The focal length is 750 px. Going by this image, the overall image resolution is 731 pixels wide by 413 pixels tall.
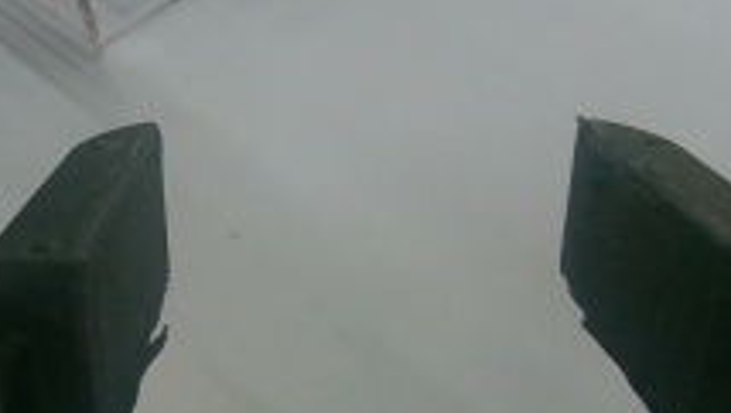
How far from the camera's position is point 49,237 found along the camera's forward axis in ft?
0.238

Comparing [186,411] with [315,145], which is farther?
[315,145]

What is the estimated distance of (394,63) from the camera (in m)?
0.269

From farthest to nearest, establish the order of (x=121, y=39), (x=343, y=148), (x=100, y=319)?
(x=121, y=39)
(x=343, y=148)
(x=100, y=319)

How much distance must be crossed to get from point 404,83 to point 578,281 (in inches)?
6.65

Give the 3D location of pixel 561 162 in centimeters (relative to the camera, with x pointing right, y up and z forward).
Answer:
(6.2, 1.4, 24.0)

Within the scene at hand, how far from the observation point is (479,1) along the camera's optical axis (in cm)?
29.3

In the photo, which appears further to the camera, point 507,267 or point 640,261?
point 507,267

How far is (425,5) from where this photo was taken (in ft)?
0.954

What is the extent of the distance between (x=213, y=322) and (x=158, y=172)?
11.0 cm

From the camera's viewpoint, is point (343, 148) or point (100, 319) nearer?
point (100, 319)

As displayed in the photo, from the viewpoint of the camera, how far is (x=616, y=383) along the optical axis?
0.630 ft

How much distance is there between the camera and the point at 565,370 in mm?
194

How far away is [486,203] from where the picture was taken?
228mm

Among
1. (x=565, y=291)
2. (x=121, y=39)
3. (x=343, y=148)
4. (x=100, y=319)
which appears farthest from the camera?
(x=121, y=39)

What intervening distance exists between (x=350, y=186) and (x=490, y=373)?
0.237 ft

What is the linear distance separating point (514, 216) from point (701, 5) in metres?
0.136

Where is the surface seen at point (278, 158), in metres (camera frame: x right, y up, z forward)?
(-0.028, 0.016, 0.238)

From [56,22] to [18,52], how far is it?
18 millimetres

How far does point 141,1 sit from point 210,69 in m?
0.042

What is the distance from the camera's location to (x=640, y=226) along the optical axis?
0.088 metres

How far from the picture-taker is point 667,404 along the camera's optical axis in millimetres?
86

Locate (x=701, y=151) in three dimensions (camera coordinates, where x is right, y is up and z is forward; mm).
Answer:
(107, 18, 244)
